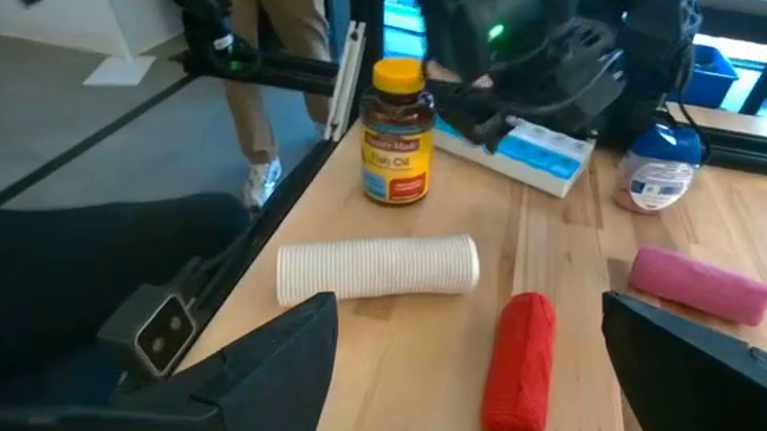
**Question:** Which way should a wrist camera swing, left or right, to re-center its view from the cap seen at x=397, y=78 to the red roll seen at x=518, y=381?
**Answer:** Right.

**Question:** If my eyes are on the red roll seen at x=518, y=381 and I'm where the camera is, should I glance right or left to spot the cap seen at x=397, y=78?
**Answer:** Left.

